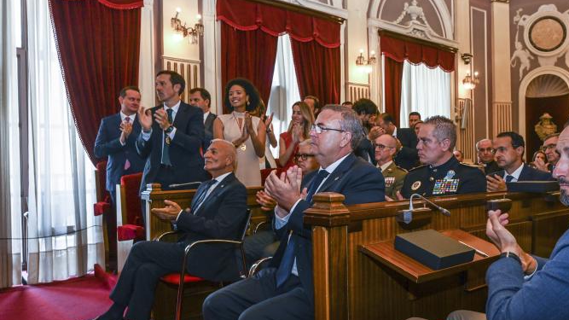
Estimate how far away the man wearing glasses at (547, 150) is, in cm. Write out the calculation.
Edge pixels: (556, 133), (542, 170)
Physical span parallel to the image plane ~ 36.2 cm
Span in pixels = sqrt((556 - 542)**2 + (170 - 133)**2) = 40 px
Focal length ~ 470 px
Depth = focal length * physical span / span in pixels = 470 * 36.2 / 40 = 425.4 cm
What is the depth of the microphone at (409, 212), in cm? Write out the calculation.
Edge pixels: (399, 221), (449, 210)
Physical span parallel to the image plane ~ 20.7 cm
Span in pixels = sqrt((449 - 399)**2 + (221 - 210)**2) = 51 px
Depth = focal length * physical span / span in pixels = 470 * 20.7 / 51 = 190.8 cm
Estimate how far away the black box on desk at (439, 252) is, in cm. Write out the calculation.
Edge pixels: (401, 233), (463, 263)
Physical span parallel to the image plane ~ 25.2 cm
Span in pixels = sqrt((463 - 401)**2 + (263 - 233)**2) = 69 px
Depth = focal length * physical span / span in pixels = 470 * 25.2 / 69 = 171.7 cm
